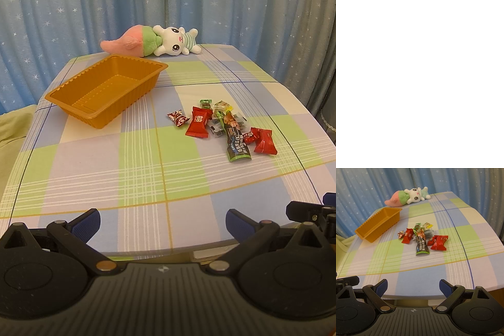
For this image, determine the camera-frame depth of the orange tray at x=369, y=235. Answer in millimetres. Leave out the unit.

422

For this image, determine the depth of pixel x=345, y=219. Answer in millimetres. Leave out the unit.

976

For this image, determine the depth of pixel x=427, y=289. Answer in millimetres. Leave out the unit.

242

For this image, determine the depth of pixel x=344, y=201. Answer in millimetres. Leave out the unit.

787

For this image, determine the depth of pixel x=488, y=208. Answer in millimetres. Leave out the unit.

918

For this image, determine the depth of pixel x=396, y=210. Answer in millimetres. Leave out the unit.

521

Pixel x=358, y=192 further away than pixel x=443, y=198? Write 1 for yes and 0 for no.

1

